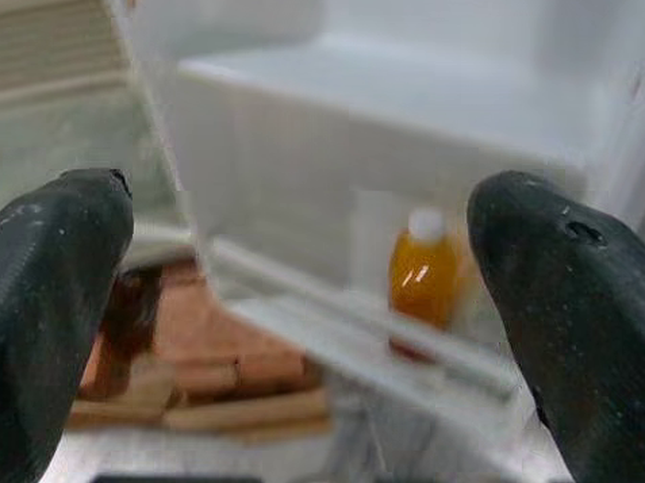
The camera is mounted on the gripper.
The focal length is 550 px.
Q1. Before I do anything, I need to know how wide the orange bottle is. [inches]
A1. 2.3in

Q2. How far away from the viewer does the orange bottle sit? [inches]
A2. 18.0in

